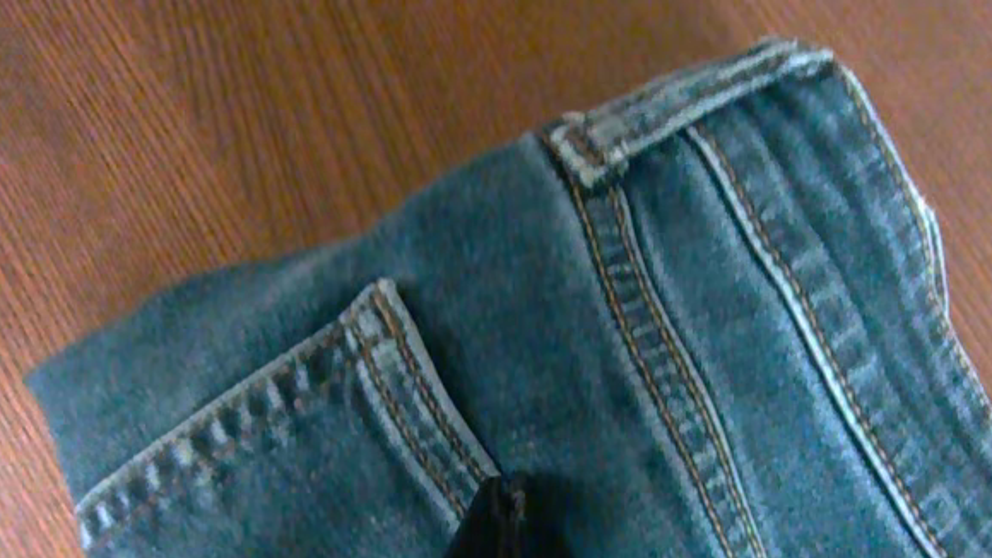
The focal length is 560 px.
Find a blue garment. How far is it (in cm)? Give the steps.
Pixel: (630, 322)
Edge pixels: (112, 326), (950, 326)
Span in the image = 950 - 112 = 838 px
Actual span ~ 25.8 cm
Depth = focal length * actual span / span in the image = 560 * 25.8 / 838 = 17.2 cm
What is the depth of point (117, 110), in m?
0.15
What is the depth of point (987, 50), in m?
0.23
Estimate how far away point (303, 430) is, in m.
0.14
